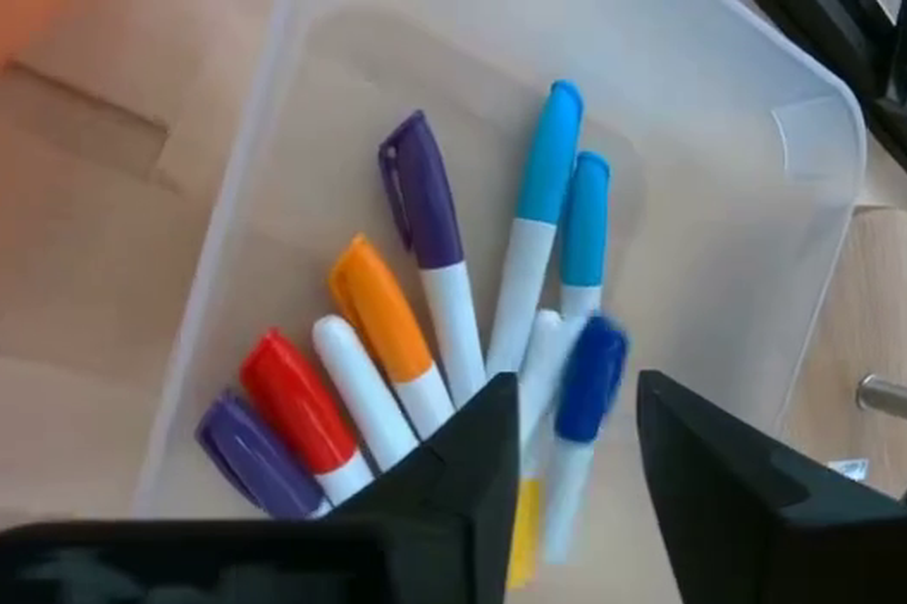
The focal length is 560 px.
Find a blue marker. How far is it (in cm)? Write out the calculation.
Location: (586, 217)
Edge pixels: (579, 316), (590, 151)
Apparent size = sqrt((590 - 579)**2 + (316 - 151)**2) = 165 px
Real size ~ 4.7 cm
Distance = focal length * real size / apparent size = 560 * 4.7 / 165 = 16.0 cm
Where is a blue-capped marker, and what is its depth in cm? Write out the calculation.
Location: (548, 171)
Edge pixels: (513, 225), (555, 235)
Apparent size = sqrt((555 - 513)**2 + (235 - 225)**2) = 43 px
Real size ~ 1.2 cm
Distance = focal length * real size / apparent size = 560 * 1.2 / 43 = 15.6 cm
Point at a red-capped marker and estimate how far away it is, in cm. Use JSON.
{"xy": [284, 386], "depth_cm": 13.3}
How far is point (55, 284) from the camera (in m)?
0.116
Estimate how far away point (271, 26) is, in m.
0.126
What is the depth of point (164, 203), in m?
0.123
